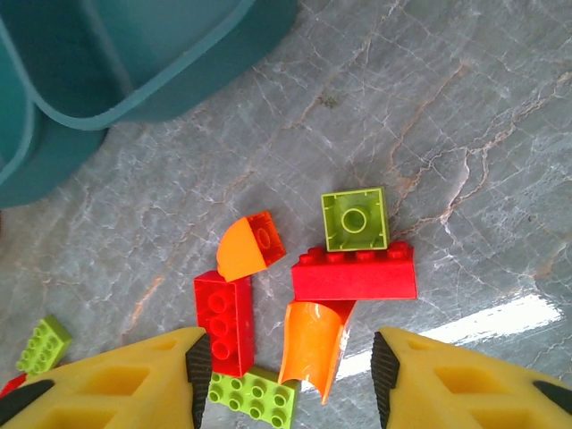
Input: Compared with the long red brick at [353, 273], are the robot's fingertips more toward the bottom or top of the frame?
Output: bottom
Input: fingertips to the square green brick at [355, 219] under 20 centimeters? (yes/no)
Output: yes
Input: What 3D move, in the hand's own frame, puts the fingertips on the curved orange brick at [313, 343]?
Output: 1.3 centimeters to the right; 8.0 centimeters down; 7.5 centimeters forward
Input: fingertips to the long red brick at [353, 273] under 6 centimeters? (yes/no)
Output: no
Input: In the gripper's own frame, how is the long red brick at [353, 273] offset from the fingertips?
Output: 3.2 centimeters to the right; 3.3 centimeters down; 7.7 centimeters forward
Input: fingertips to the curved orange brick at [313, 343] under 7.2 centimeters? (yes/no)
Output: no
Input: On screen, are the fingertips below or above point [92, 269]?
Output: below
